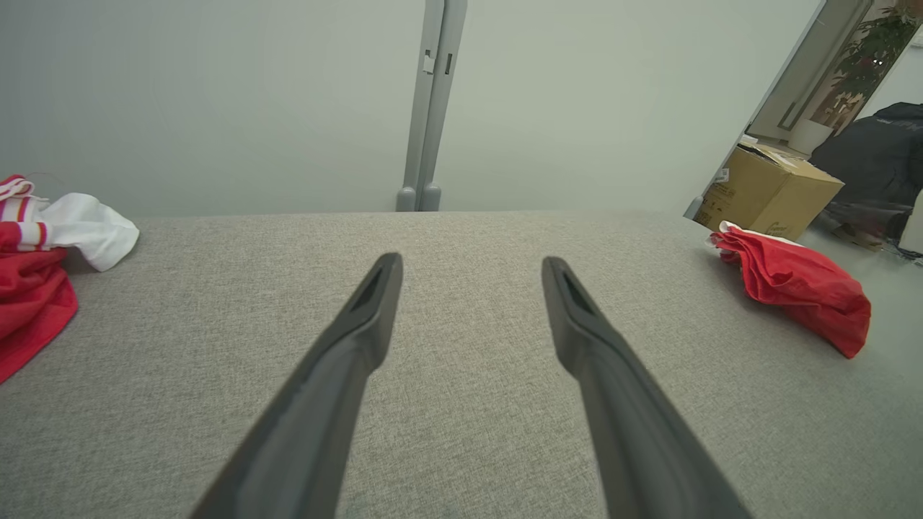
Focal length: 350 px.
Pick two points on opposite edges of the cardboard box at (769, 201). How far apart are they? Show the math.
Actual size ≈ 35.0 cm
Endpoints: (719, 172), (808, 224)
Apparent size = √((808 - 719)² + (224 - 172)²) = 103 px
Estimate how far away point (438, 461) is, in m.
0.20
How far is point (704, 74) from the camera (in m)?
0.90
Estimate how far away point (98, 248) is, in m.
0.24
